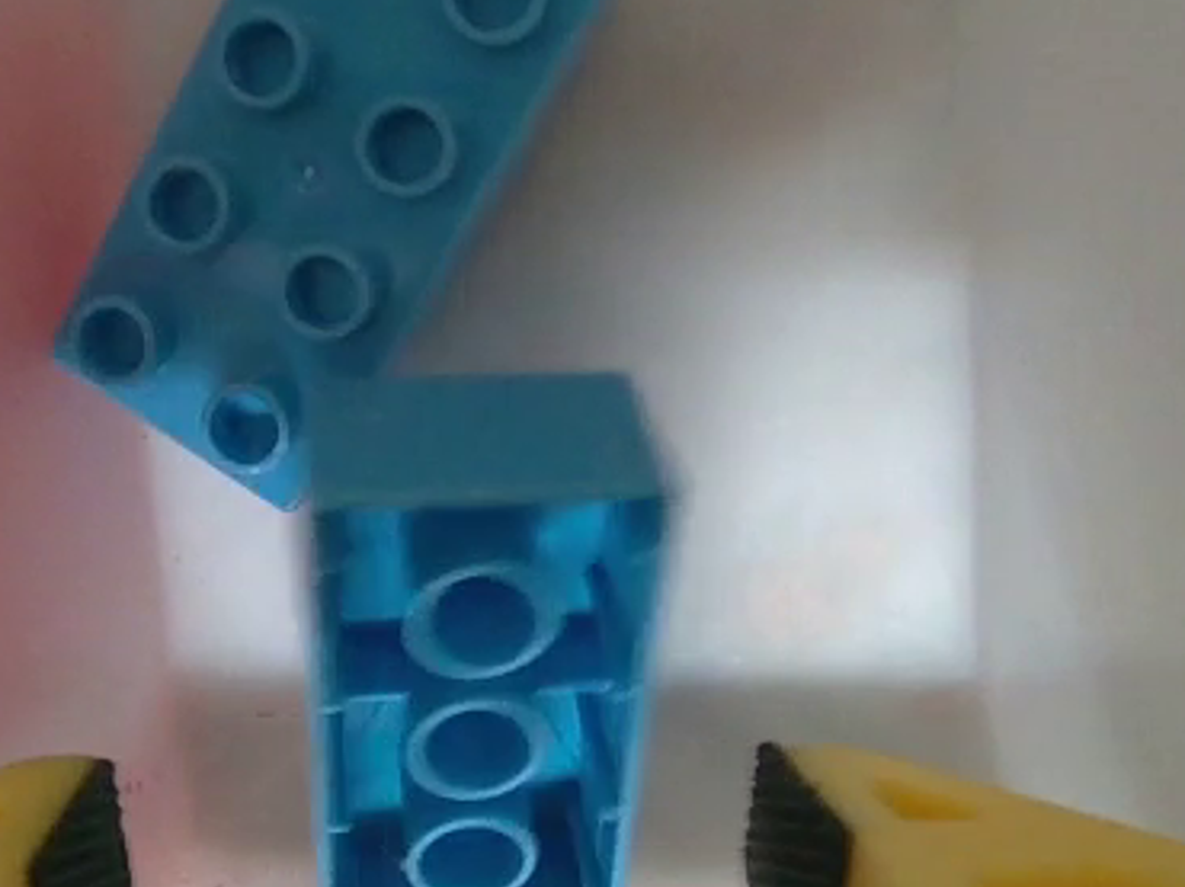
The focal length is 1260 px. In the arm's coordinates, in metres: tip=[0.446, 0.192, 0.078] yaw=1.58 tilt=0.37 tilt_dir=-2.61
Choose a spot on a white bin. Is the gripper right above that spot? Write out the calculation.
White bin: at (1183, 46)
Spot straight below the gripper: (467, 726)
Offset right in the image: about 0.071 m
Offset up in the image: about 0.059 m
Image right, in the arm's axes = (cos(yaw), sin(yaw)) = (cos(1.58), sin(1.58)) = (-0.009, 1.000)
Image up, in the arm's axes = (-sin(yaw), cos(yaw)) = (-1.000, -0.009)
Move = offset right * image right + offset up * image up = 0.071 * (-0.009, 1.000) + 0.059 * (-1.000, -0.009) = (-0.060, 0.070) m
Goal = tip + move = (0.446, 0.192) + (-0.060, 0.070) = (0.386, 0.262) m
Length of the move = sqrt((-0.060)^2 + 0.070^2) = 0.092 m
Lined up (within 0.02 m)? 0.092 >= 0.02, so no
